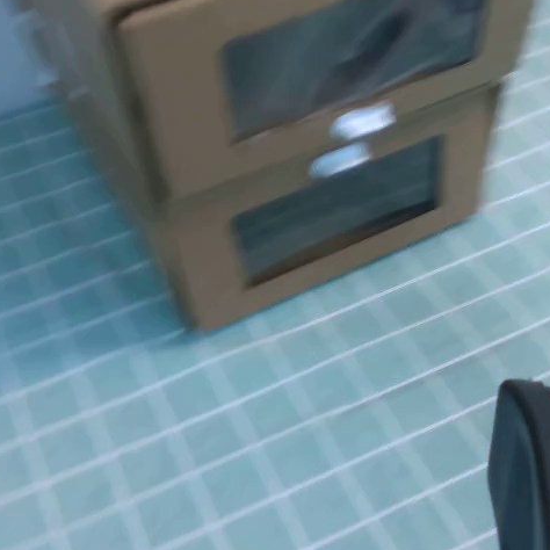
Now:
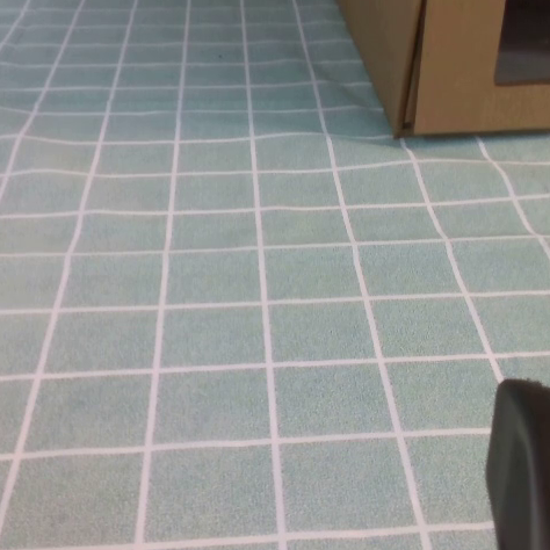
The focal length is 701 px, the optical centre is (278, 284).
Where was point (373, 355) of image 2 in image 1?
out of view
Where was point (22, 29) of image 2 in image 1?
out of view
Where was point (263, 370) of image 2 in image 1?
out of view
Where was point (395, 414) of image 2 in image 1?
out of view
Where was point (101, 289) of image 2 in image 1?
out of view
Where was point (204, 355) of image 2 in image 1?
out of view
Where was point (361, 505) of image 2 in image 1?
out of view
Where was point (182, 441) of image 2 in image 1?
out of view
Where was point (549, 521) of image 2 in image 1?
on the gripper
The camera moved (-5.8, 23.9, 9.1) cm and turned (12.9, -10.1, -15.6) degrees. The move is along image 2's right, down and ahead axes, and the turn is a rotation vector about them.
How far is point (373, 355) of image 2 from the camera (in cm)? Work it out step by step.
In image 1: out of view, so can't triangulate
Depth by eye ~ 30.0 cm
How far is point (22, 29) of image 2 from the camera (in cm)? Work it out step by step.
In image 1: out of view, so can't triangulate
Depth by eye ~ 57.3 cm
